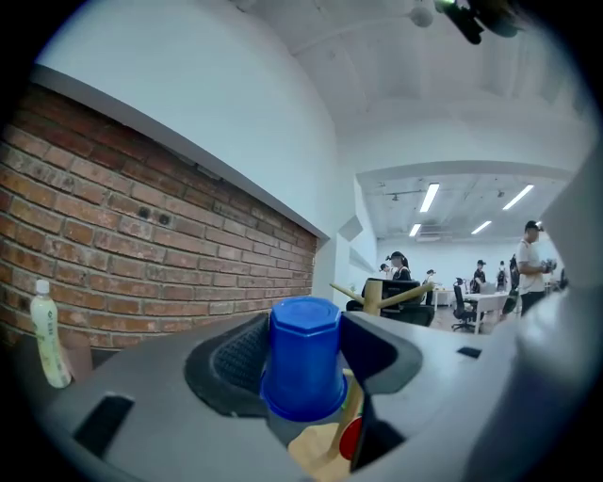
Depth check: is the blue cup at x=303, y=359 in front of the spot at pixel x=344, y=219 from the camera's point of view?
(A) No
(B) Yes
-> B
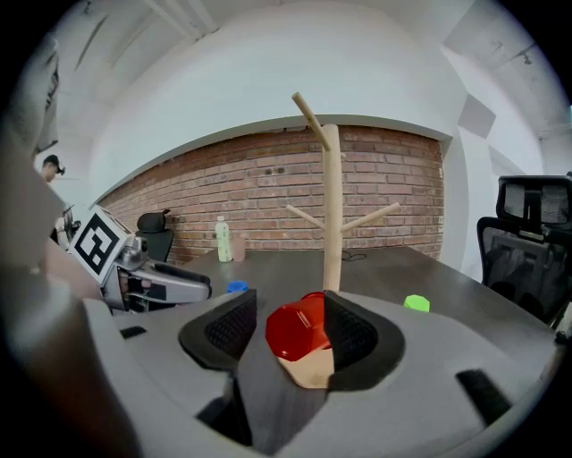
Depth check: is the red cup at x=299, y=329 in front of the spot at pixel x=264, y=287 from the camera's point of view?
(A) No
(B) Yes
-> B
